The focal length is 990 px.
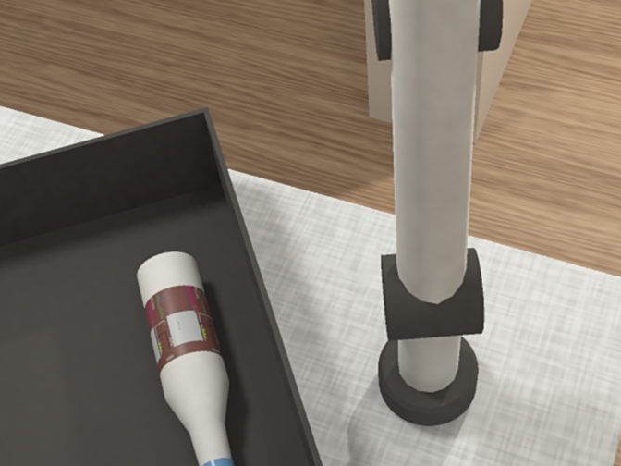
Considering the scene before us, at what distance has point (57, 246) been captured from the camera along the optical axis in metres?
1.051

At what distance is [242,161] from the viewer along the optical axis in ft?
7.130

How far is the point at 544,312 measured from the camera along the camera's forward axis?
3.163 ft

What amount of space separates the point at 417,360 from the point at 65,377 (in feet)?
1.150

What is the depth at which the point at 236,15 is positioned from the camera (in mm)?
2438

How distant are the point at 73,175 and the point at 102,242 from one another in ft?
0.279

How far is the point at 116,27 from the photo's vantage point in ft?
8.031

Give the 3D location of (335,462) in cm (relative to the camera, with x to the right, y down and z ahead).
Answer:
(2.3, 20.7, 89.4)

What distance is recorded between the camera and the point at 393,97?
643mm

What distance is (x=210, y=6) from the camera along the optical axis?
246.5cm

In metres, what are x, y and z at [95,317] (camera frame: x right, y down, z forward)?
(-0.216, 0.085, 0.997)

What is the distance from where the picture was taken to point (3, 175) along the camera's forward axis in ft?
3.196

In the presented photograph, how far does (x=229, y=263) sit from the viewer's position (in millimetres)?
1022

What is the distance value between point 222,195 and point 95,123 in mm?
1280

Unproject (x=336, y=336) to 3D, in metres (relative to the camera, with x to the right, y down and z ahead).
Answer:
(0.026, 0.100, 0.967)
